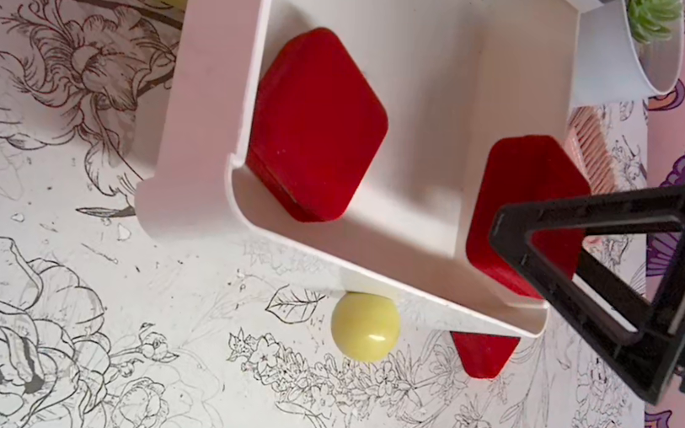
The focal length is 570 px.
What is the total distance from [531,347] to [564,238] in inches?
12.64

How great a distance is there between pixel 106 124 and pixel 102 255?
59 mm

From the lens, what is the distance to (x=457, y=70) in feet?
1.049

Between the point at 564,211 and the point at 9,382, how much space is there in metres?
0.232

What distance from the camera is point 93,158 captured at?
0.861ft

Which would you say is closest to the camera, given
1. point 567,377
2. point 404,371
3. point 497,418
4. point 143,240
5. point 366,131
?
point 366,131

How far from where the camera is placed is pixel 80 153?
25.9 cm

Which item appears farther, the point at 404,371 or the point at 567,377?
the point at 567,377

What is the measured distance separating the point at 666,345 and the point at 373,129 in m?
0.129

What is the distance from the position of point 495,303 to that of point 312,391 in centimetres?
12.0

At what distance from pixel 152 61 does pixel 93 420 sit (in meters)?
0.169

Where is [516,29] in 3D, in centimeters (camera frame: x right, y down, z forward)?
(8.7, -8.6, 32.3)

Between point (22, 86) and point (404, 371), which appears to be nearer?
point (22, 86)

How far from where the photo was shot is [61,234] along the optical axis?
24.6 centimetres

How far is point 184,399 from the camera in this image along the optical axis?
0.277 metres

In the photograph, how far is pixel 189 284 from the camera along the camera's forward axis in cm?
28.8

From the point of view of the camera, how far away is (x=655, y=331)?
0.614 feet

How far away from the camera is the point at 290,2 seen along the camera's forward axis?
25.3 cm

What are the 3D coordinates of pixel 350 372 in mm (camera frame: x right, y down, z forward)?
(3, 98, 363)

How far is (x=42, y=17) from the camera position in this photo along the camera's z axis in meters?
0.256

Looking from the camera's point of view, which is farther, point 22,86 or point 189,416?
point 189,416

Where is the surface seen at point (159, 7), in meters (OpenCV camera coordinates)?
(-0.096, -0.097, 0.300)

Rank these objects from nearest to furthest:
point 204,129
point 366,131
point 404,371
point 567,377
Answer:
point 204,129 → point 366,131 → point 404,371 → point 567,377
